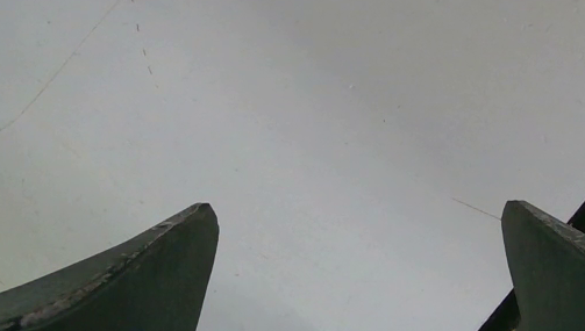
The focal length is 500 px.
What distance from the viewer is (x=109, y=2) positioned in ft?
1.038

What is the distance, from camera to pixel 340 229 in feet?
1.049

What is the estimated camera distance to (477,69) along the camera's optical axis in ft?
1.054

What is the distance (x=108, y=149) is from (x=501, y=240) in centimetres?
25.6

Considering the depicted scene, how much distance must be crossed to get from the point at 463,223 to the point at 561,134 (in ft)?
0.307

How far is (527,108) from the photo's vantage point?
32.2cm

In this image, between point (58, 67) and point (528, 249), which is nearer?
point (528, 249)

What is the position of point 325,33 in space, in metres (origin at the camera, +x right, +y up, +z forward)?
(0.021, 0.085, 0.319)

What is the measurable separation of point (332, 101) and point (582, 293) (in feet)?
0.789

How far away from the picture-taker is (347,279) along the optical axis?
0.320 m

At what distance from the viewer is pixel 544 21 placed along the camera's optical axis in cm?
32.2

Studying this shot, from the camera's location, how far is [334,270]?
320 mm

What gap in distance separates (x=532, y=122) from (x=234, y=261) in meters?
0.217

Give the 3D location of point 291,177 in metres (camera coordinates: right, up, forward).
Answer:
(0.000, -0.007, 0.319)

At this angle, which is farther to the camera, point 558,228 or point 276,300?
point 276,300

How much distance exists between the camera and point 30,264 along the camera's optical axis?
12.43 inches

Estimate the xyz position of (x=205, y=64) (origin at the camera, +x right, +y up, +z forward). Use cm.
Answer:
(-5.3, 6.3, 31.7)

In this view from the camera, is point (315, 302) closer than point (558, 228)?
No

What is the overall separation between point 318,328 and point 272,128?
129 mm

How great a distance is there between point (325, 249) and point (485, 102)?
0.473 ft

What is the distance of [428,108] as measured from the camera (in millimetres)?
321
